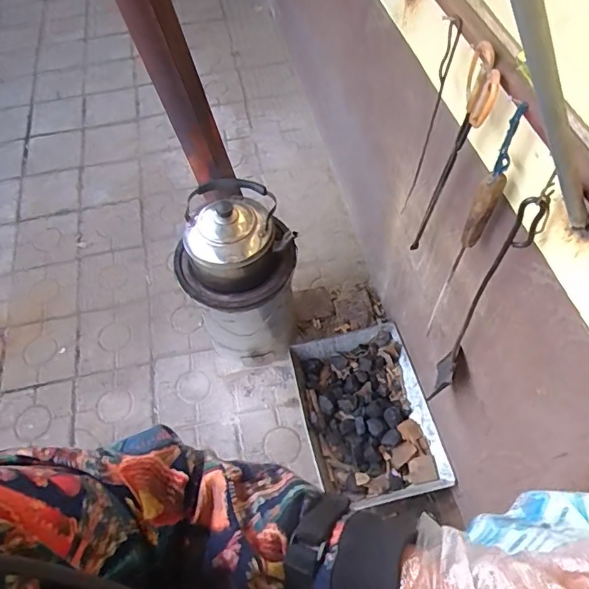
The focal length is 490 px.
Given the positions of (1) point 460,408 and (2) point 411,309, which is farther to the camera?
(2) point 411,309

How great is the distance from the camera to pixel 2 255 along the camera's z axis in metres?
1.767

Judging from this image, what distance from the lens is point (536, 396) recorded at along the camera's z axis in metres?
0.789

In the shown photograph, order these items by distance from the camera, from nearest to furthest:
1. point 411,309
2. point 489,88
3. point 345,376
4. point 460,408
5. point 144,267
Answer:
1. point 489,88
2. point 460,408
3. point 411,309
4. point 345,376
5. point 144,267

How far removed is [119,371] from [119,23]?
6.151ft

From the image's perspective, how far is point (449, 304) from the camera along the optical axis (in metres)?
1.048

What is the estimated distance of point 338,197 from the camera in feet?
5.957

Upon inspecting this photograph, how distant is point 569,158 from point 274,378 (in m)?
1.104

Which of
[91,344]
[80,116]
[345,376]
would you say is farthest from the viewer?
[80,116]

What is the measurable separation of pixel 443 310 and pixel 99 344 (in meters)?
1.073

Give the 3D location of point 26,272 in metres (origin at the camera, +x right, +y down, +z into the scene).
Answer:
(-0.951, -0.079, 1.741)

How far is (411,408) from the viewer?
53.65 inches

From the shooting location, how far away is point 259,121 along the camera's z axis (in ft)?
6.662

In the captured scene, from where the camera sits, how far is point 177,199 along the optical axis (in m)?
1.834

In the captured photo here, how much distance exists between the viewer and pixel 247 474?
34.6cm

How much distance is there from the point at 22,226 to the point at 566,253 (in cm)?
182.8

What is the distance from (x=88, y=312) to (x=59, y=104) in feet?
3.566

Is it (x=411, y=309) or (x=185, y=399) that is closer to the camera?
(x=411, y=309)

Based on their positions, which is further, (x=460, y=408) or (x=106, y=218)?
(x=106, y=218)

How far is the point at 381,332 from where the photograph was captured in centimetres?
145.1

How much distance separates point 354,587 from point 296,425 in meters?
1.127

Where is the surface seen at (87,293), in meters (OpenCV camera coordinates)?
(-0.708, -0.003, 1.681)

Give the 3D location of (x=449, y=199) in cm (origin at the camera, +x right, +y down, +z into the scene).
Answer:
(30.1, -18.4, 95.4)
